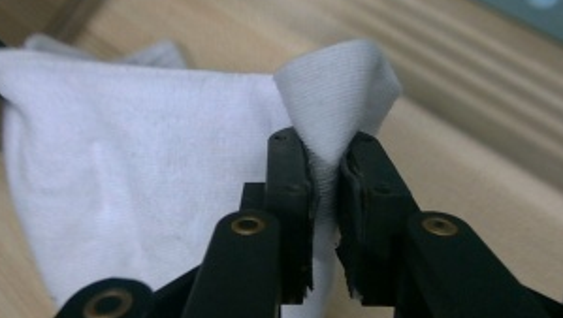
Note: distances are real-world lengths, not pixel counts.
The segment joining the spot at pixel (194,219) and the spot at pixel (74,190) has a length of 57 mm.
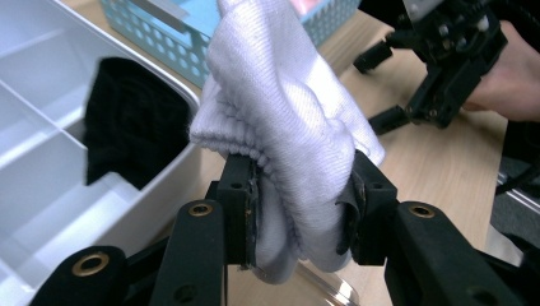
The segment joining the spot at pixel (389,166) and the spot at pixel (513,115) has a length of 127 mm.
